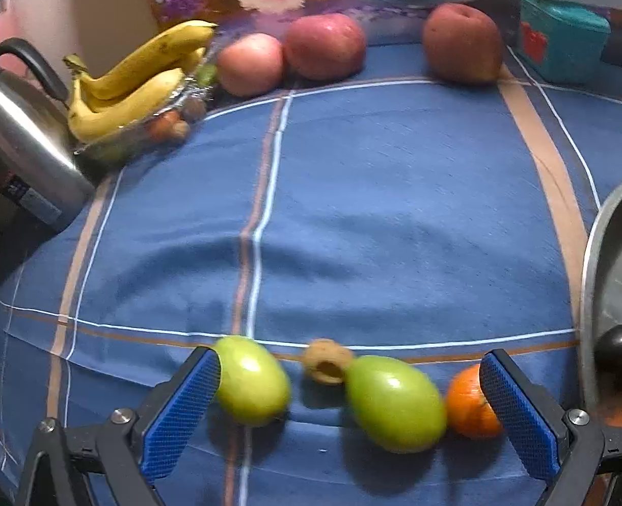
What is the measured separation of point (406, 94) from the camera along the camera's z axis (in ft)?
0.749

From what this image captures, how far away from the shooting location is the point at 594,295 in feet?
0.386

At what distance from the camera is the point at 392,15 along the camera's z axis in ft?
0.814

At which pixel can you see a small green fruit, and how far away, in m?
[253,380], 0.135 m

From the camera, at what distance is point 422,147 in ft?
0.651

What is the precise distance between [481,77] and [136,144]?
0.343 m

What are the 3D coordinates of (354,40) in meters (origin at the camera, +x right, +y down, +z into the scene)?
(0.033, -0.189, 0.229)

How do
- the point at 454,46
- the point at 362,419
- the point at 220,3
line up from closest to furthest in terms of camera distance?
the point at 362,419 < the point at 454,46 < the point at 220,3

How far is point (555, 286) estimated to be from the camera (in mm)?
134

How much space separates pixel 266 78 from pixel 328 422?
0.286m

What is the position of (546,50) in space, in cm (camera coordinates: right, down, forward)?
(20.8, -19.0, 17.9)

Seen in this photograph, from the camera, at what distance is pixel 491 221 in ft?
0.527

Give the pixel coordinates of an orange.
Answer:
(472, 403)

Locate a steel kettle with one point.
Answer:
(11, 143)

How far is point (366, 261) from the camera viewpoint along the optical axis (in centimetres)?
17.6

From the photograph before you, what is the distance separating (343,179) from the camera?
0.675ft

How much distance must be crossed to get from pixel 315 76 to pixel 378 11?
10.7cm

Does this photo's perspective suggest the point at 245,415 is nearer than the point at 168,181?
Yes

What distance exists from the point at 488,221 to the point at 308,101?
0.599 ft

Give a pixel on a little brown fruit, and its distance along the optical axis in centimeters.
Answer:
[327, 359], 14.0 centimeters

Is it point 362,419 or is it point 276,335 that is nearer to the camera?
point 362,419

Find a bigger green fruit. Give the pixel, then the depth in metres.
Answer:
[396,403], 0.113 metres
